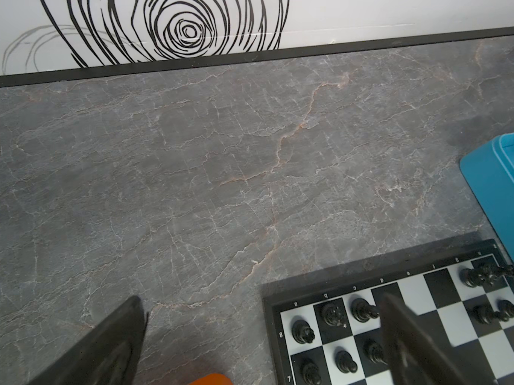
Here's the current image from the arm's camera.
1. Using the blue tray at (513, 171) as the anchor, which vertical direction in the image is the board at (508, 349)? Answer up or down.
down
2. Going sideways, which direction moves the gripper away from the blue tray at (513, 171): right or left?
left
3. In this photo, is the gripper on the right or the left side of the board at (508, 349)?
left
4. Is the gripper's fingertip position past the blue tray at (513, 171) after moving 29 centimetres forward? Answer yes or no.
yes
